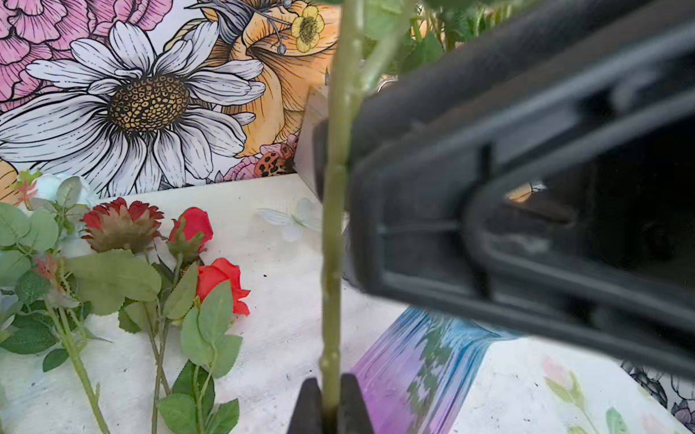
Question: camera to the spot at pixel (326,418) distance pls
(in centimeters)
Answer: Depth: 8.3 centimeters.

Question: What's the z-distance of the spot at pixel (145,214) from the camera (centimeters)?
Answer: It's 43.7 centimeters away.

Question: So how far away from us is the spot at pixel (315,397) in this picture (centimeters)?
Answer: 8.8 centimeters from the camera.

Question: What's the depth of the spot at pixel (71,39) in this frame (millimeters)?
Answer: Around 407 millimeters.

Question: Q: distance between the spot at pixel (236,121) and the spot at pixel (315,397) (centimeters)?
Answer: I'd say 57.2 centimeters.

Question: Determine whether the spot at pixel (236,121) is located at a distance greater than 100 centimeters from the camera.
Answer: No.

